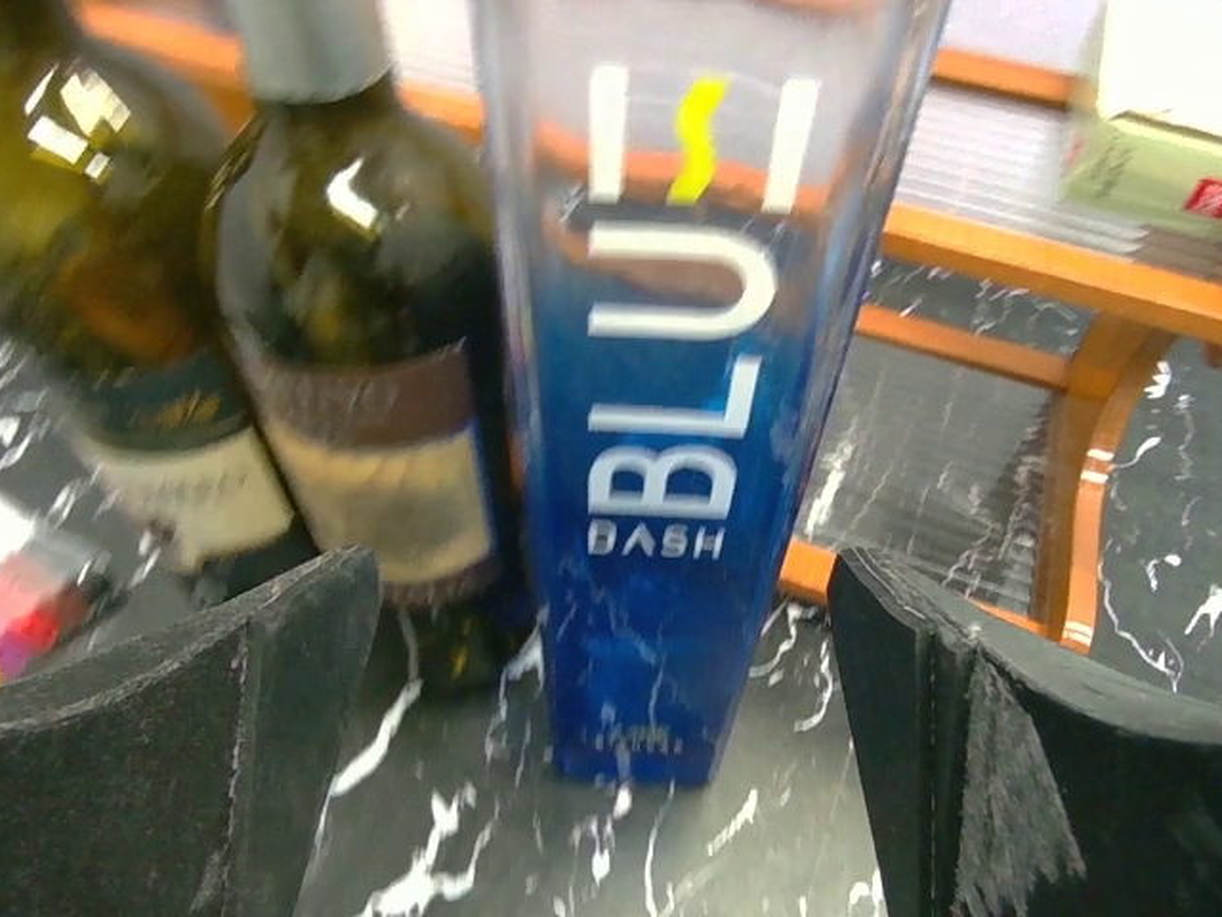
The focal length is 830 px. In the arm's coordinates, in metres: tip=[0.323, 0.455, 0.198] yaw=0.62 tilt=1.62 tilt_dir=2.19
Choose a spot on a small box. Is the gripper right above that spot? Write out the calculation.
Small box: at (1179, 157)
Where the gripper would land: (617, 874)
Gap right in the picture: about 0.172 m
Gap up in the picture: about 0.150 m
Picture right, in the arm's axes = (cos(yaw), sin(yaw)) = (cos(0.62), sin(0.62)) = (0.814, 0.581)
Picture up, in the arm's axes = (-sin(yaw), cos(yaw)) = (-0.581, 0.814)
Move = gap right * picture right + gap up * picture up = 0.172 * (0.814, 0.581) + 0.150 * (-0.581, 0.814) = (0.053, 0.222) m
New position = tip + move = (0.323, 0.455) + (0.053, 0.222) = (0.376, 0.677) m
Length of the move = sqrt(0.053^2 + 0.222^2) = 0.228 m
Lined up (within 0.02 m)? 0.228 >= 0.02, so no
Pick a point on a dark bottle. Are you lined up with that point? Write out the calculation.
Dark bottle: at (65, 148)
Where the gripper would land: (617, 874)
Gap right in the picture: about -0.122 m
Gap up in the picture: about 0.089 m
Picture right, in the arm's axes = (cos(yaw), sin(yaw)) = (cos(0.62), sin(0.62)) = (0.814, 0.581)
Picture up, in the arm's axes = (-sin(yaw), cos(yaw)) = (-0.581, 0.814)
Move = gap right * picture right + gap up * picture up = -0.122 * (0.814, 0.581) + 0.089 * (-0.581, 0.814) = (-0.151, 0.002) m
New position = tip + move = (0.323, 0.455) + (-0.151, 0.002) = (0.172, 0.457) m
Length of the move = sqrt((-0.151)^2 + 0.002^2) = 0.151 m
Lined up (within 0.02 m)? 0.151 >= 0.02, so no
